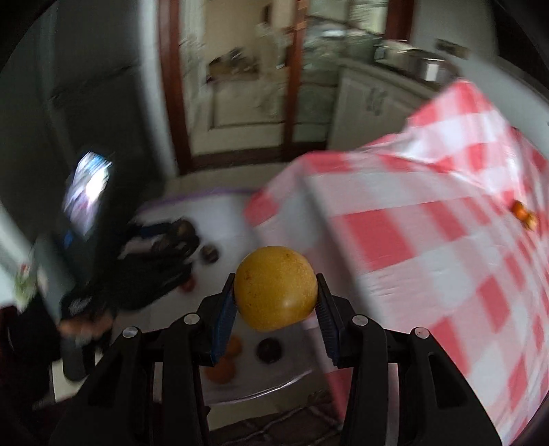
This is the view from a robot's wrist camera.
| the surface at (261, 199) or the surface at (333, 184) in front | the surface at (333, 184) |
| the surface at (376, 134) or the surface at (354, 319) in front | the surface at (354, 319) |
| the surface at (231, 145) or the surface at (328, 311) in front | the surface at (328, 311) |
| estimated depth of the surface at (175, 213) | 0.363 metres |
| est. distance the surface at (328, 311) to the surface at (231, 145) | 1.734 metres |
